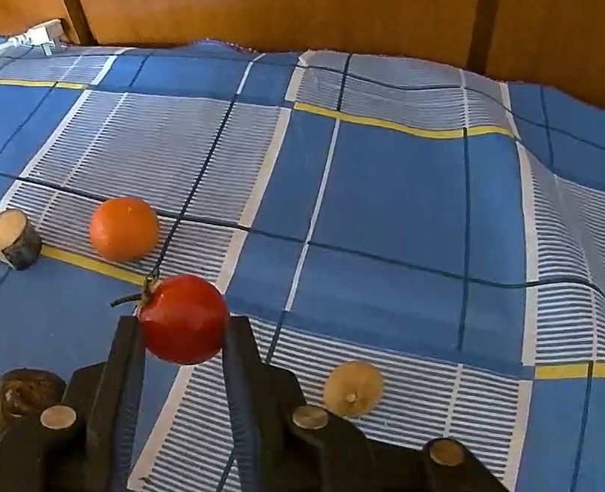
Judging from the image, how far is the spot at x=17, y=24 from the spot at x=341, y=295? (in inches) 17.5 in
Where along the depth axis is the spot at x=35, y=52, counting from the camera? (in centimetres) 37.9 cm
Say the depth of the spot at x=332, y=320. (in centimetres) 23.0 cm
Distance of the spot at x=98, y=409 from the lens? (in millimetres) 75 mm
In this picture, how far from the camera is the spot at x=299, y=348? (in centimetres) 22.1 cm
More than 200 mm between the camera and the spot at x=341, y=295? Yes
